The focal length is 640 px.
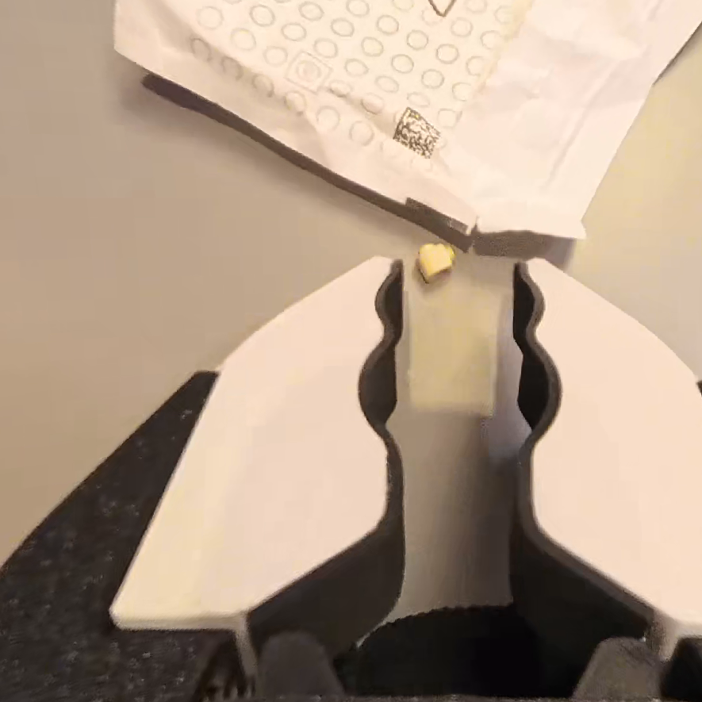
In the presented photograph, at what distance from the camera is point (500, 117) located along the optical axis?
0.16 m

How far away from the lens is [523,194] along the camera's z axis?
0.520ft

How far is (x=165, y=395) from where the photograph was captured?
0.18 metres

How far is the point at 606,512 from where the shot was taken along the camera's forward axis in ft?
0.23

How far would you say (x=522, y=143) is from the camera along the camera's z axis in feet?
0.52
